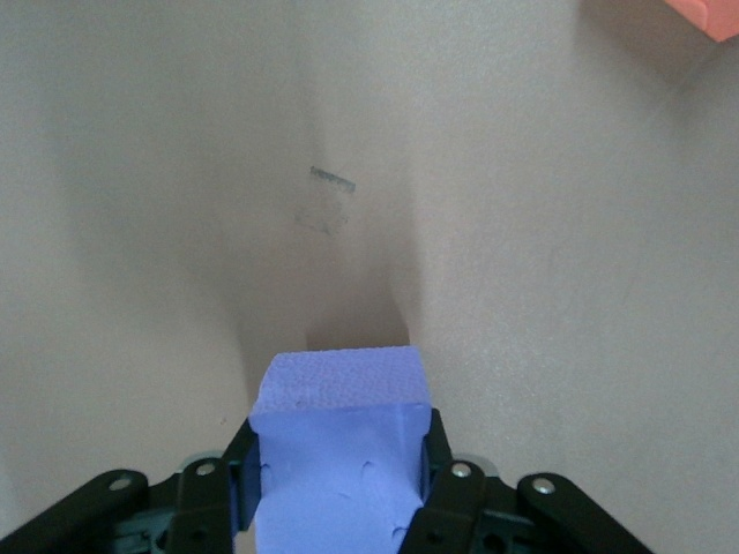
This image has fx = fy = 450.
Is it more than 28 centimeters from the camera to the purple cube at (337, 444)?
No

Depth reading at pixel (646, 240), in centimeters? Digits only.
18.8

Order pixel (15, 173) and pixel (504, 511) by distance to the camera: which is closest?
pixel (504, 511)

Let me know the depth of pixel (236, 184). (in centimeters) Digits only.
18.7

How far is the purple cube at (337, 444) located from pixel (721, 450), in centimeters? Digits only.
18.5

